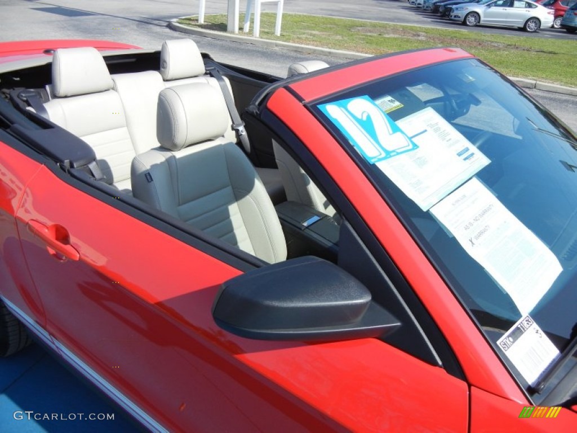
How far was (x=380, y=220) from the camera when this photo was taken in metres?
1.27

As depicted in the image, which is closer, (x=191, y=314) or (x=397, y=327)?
(x=397, y=327)

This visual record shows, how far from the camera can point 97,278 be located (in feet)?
5.51

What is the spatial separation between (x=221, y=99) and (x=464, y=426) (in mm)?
1903

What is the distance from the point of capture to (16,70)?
298 centimetres

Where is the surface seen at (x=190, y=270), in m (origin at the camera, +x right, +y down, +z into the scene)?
(-0.28, 0.15, 1.51)

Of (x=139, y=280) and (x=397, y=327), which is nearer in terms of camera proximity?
(x=397, y=327)

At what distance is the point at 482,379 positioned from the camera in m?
1.14

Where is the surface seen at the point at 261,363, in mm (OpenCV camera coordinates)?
(-66, 364, 1323)

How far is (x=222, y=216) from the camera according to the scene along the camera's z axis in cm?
268

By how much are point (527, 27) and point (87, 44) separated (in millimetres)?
22568

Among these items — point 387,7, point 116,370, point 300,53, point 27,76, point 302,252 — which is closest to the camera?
point 116,370

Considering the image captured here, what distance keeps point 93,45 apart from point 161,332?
2.94 m

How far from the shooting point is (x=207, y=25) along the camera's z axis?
14406 mm

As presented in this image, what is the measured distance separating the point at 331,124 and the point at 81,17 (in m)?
15.1

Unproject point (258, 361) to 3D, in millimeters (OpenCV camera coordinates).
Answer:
(-73, 360, 1328)

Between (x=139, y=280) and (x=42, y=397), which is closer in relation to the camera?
(x=139, y=280)

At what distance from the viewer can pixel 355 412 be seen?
120cm

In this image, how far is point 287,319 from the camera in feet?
3.82

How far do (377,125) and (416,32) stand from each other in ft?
55.7

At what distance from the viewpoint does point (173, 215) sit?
2498 millimetres

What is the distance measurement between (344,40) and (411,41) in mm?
2153

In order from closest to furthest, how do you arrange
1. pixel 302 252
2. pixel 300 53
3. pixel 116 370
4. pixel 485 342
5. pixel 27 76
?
pixel 485 342 → pixel 116 370 → pixel 302 252 → pixel 27 76 → pixel 300 53
